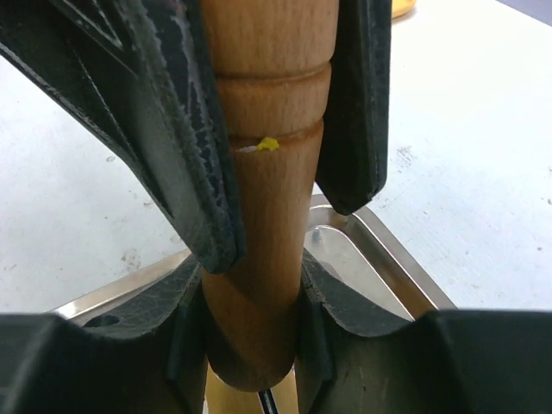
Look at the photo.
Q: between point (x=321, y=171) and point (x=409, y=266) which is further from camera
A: Probably point (x=409, y=266).
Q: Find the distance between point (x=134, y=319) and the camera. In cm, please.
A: It's about 7.3 centimeters away.
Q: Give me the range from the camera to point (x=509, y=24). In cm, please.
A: Roughly 40.9 centimeters.
